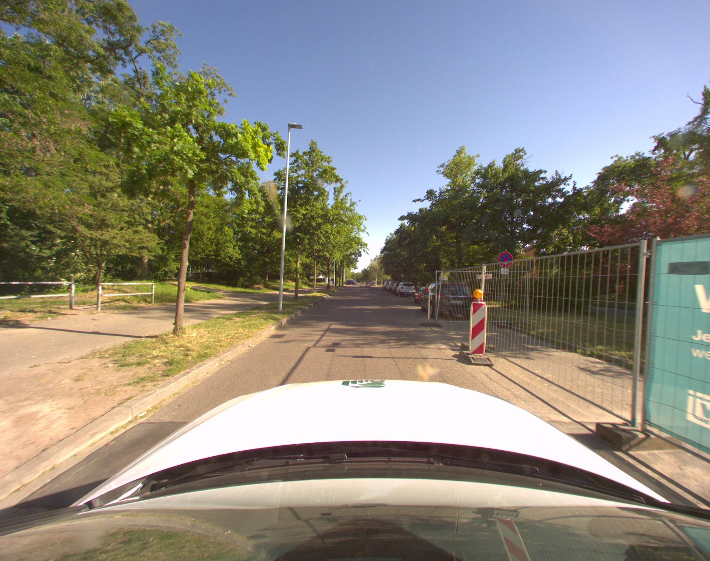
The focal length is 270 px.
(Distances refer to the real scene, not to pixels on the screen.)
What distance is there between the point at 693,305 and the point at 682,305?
76 millimetres

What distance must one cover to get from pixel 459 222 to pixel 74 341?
64.4 feet

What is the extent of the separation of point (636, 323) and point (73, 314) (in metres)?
13.6

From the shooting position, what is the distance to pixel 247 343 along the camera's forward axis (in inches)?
252

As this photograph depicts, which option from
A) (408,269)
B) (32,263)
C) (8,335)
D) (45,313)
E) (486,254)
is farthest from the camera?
(408,269)

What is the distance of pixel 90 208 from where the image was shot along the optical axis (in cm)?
935

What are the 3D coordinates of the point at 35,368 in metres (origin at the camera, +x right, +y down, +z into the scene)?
(-4.99, 1.36, 4.08)

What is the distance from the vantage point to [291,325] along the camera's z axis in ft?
30.8

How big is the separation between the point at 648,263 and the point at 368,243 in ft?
109

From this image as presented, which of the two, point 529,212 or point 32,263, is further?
point 529,212

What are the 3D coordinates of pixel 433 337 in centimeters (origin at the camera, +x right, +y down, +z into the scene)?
(205, 162, 743)

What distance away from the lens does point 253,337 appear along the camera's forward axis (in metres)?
6.83

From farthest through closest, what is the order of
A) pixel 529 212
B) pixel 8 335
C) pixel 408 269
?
pixel 408 269
pixel 529 212
pixel 8 335

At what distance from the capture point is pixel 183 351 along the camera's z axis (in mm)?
5224

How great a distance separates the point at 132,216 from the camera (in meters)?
12.7

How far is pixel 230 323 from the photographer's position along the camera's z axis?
27.2ft

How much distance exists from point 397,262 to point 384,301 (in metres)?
28.7

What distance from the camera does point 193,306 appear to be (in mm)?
12365

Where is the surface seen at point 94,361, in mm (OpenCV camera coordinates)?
(-4549, 1387, 4544)

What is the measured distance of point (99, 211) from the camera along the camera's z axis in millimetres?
9792

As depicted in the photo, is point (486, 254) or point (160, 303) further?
point (486, 254)

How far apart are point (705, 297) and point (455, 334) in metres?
5.97

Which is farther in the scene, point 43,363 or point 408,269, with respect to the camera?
point 408,269
